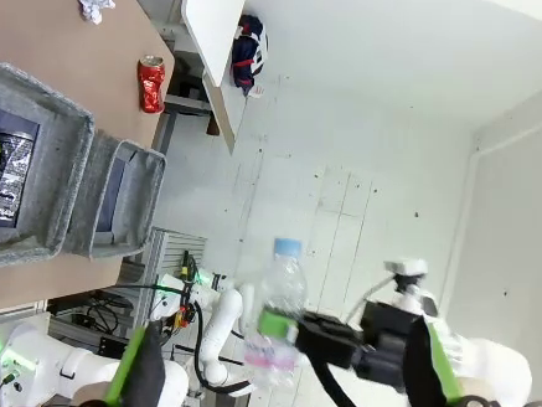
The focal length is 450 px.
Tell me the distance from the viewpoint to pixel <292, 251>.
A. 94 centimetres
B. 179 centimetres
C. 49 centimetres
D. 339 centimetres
C.
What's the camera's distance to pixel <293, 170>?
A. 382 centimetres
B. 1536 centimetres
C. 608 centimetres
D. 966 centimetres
A.
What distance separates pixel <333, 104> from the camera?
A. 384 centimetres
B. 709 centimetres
A.
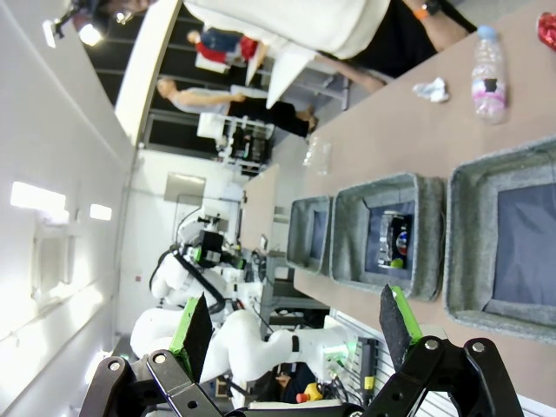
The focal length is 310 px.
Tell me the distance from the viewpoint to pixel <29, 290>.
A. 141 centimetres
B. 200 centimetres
B.
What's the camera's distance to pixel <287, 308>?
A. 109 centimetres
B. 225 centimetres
B.
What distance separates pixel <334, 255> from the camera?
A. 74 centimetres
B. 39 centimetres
A.
